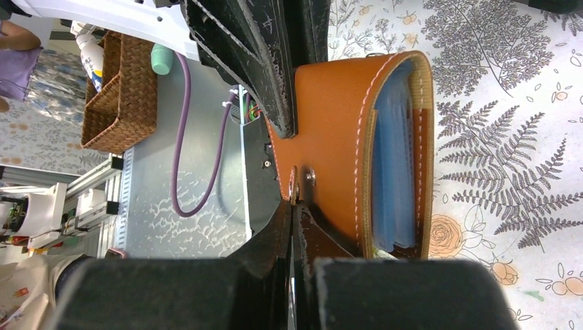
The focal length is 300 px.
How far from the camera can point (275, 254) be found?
0.079m

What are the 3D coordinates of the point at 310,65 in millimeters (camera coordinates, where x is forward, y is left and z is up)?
(123, -7, 43)

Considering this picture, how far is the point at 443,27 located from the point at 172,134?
1.640 ft

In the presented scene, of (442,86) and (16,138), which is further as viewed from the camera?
(16,138)

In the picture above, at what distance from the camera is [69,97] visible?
138.4cm

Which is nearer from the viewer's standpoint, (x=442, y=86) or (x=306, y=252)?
(x=306, y=252)

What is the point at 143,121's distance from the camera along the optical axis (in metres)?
0.611

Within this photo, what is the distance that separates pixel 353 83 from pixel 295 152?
64mm

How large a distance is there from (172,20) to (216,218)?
0.280m

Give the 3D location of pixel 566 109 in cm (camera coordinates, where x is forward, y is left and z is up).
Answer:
(25.0, -23.2, 5.0)

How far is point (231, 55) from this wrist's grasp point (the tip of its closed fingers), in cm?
8.4

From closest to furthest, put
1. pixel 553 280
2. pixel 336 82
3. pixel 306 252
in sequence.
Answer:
1. pixel 306 252
2. pixel 336 82
3. pixel 553 280

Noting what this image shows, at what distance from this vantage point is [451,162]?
0.293 meters

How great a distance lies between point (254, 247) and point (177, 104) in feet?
1.950

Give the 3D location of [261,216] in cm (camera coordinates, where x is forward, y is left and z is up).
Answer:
(41.1, 4.5, -6.6)

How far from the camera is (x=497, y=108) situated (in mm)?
280

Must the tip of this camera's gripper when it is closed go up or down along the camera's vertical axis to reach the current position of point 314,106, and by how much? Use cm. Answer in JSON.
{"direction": "up", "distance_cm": 4.3}

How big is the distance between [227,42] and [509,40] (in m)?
0.286

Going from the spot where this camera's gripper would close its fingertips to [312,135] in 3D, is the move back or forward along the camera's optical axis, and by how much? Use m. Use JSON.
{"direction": "back", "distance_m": 0.025}

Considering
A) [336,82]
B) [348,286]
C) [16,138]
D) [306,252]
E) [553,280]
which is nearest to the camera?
[348,286]

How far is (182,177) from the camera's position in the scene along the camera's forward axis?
544mm

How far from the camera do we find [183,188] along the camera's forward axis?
535 mm

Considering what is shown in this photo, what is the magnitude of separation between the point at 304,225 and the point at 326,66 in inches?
2.33

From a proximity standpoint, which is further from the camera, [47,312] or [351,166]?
[47,312]

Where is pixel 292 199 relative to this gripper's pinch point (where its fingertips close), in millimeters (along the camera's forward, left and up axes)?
(-14, 0, 4)

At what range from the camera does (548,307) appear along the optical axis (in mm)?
229

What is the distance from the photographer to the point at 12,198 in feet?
2.502
